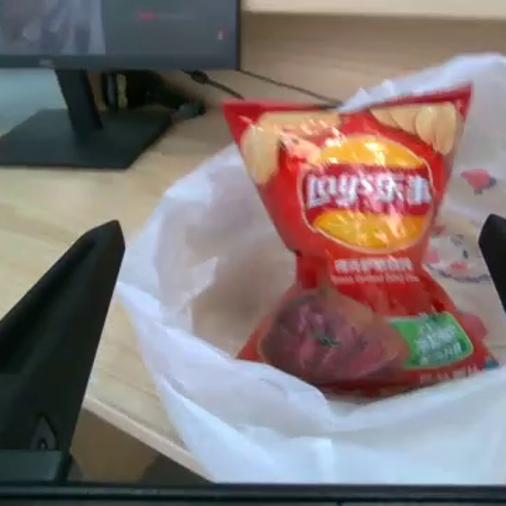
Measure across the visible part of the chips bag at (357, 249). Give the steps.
Actual size ≈ 16.1 cm
Opposite edges: (349, 113), (366, 393)
Size in pixels = √((366 - 349)² + (393 - 113)²) = 281 px
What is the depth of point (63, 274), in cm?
9.6
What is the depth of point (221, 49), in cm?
51.5
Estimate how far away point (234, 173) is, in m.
0.333
